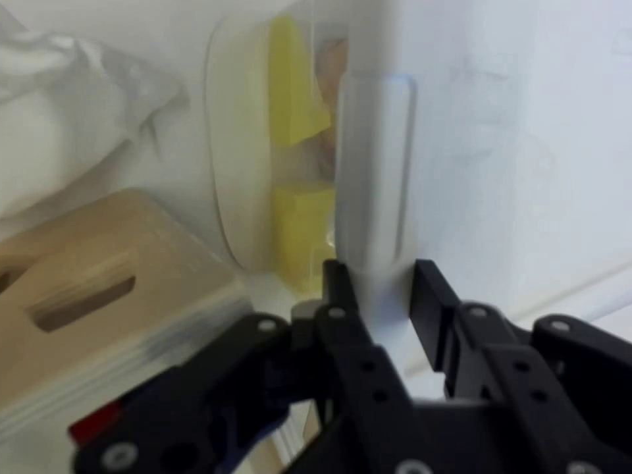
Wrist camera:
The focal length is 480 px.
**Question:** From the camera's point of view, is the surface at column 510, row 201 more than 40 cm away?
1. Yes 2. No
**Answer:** 2.

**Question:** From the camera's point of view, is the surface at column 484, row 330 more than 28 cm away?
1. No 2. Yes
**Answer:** 1.

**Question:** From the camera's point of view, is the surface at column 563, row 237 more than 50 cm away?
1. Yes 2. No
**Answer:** 2.

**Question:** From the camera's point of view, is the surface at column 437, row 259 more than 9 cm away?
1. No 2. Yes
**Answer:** 2.

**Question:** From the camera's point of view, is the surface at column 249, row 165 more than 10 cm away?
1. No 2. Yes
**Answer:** 2.

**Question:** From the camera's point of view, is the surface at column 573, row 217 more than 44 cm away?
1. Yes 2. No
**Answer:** 2.

